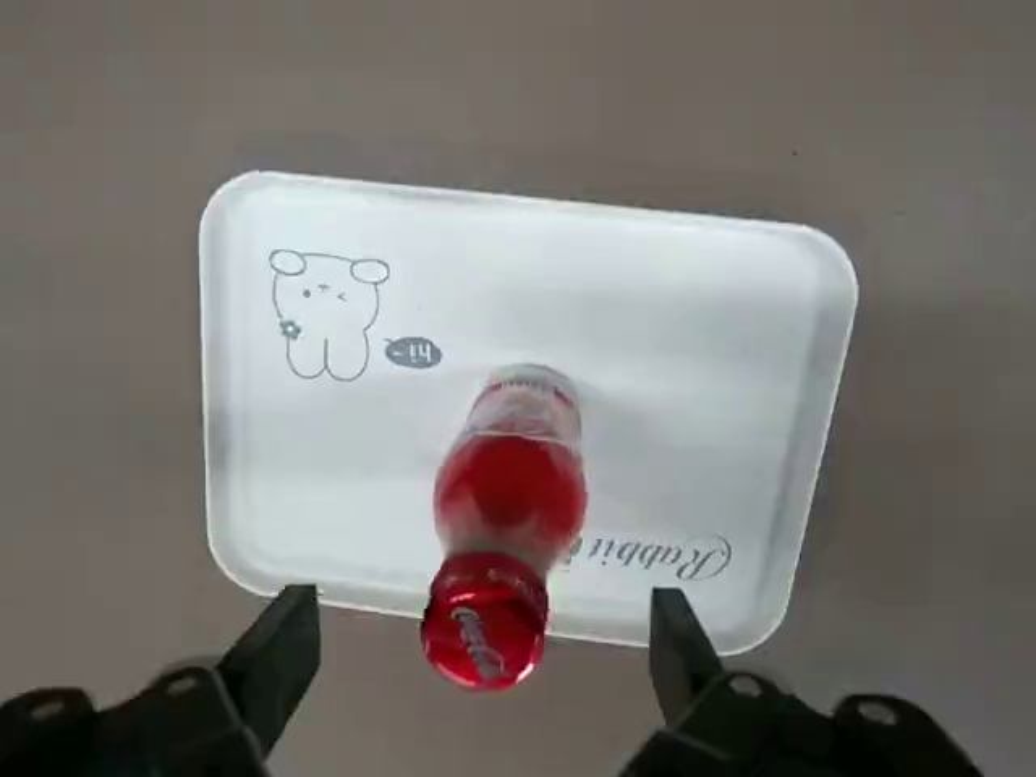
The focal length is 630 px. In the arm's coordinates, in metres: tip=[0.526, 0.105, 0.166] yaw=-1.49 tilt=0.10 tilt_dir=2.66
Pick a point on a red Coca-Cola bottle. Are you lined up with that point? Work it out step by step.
Red Coca-Cola bottle: pixel (494, 518)
Where the gripper would land: (487, 601)
Gap right in the image ~ 0.000 m
Gap up in the image ~ 0.015 m
Image right, in the arm's axes = (cos(yaw), sin(yaw)) = (cos(-1.49), sin(-1.49)) = (0.081, -0.997)
Image up, in the arm's axes = (-sin(yaw), cos(yaw)) = (0.997, 0.081)
Move = gap right * image right + gap up * image up = 0.000 * (0.081, -0.997) + 0.015 * (0.997, 0.081) = (0.015, 0.001) m
Goal = tip + move = (0.526, 0.105) + (0.015, 0.001) = (0.541, 0.106) m
Distance to move = sqrt(0.015**2 + 0.001**2) = 0.015 m
Lined up (within 0.02 m)? 0.015 < 0.02, so yes
